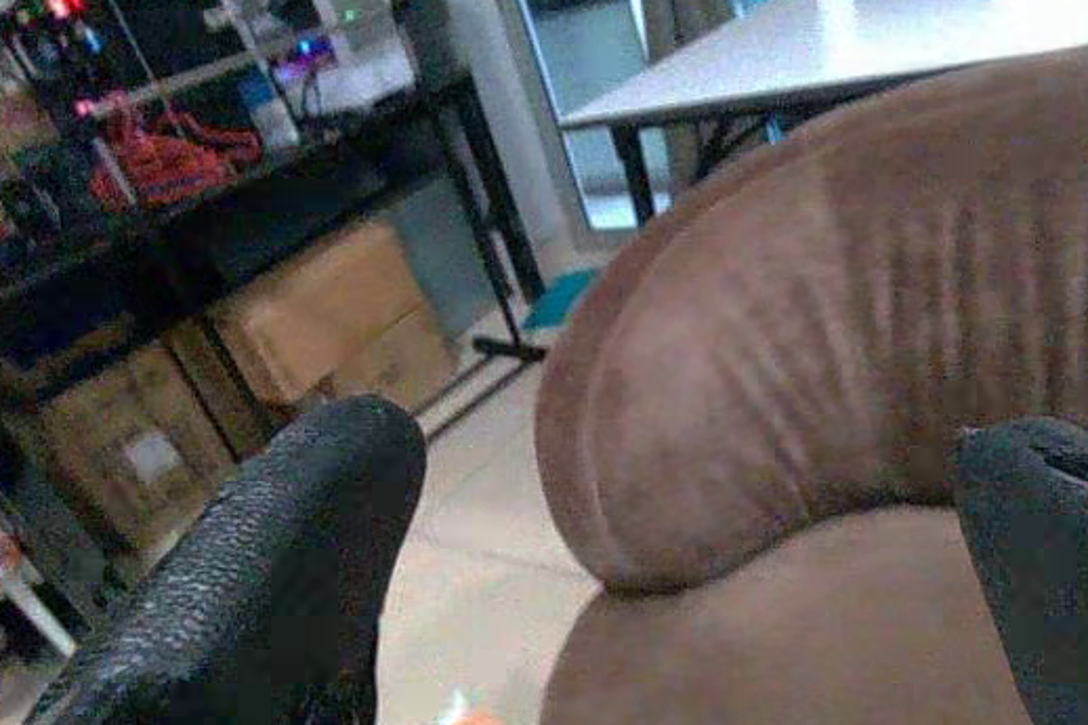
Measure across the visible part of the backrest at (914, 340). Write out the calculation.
Real span ~ 38.0 cm
Edge pixels: (897, 92), (926, 502)
Span in pixels = sqrt((926 - 897)**2 + (502 - 92)**2) = 411 px
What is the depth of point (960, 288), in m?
0.721
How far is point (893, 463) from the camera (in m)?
0.799
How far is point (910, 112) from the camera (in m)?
0.760
